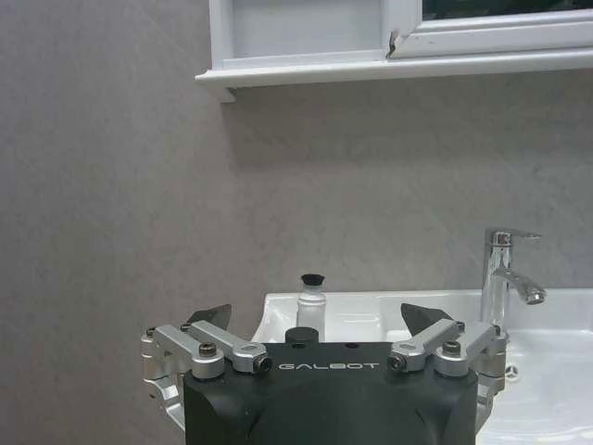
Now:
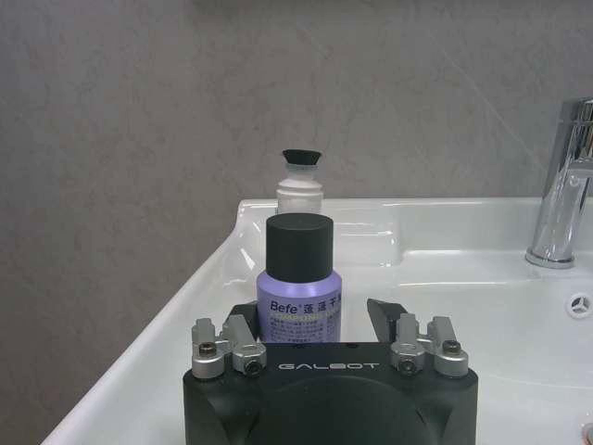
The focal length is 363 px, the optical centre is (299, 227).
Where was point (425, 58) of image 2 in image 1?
[395, 195]
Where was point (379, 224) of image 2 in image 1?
[368, 312]
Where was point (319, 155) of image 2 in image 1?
[323, 277]
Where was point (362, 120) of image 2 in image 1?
[353, 237]
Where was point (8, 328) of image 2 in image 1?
[76, 395]
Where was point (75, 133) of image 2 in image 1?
[146, 246]
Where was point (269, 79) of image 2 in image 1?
[287, 209]
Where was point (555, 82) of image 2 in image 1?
[485, 210]
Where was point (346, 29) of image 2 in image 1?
[339, 177]
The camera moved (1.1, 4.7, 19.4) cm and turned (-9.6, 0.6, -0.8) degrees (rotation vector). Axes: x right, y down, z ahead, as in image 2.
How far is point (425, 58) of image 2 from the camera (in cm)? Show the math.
In image 1: (395, 195)
Lens distortion: small
With the camera's turn undone = (395, 195) rotated by (9.6, -0.6, 0.8) degrees = (395, 134)
Shift in y = 134 - 58 = 76 px
Pixels from centre = 134 - 227 = -93 px
Depth = (focal length × move down - pixels from centre × move ahead) / shift = (363 × 4.7 - (-93) × 19.4) / 76 = (1706.1 - (-1804.2)) / 76 = 3510.3 / 76 = 46.2 cm
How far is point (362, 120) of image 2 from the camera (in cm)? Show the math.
In image 1: (353, 237)
Lens distortion: small
With the camera's turn undone = (353, 237) rotated by (9.6, -0.6, 0.8) degrees = (350, 177)
Shift in y = 177 - 120 = 57 px
Pixels from centre = 177 - 227 = -50 px
Depth = (focal length × move down - pixels from centre × move ahead) / shift = (363 × 4.7 - (-50) × 19.4) / 57 = (1706.1 - (-970)) / 57 = 2676.1 / 57 = 46.9 cm
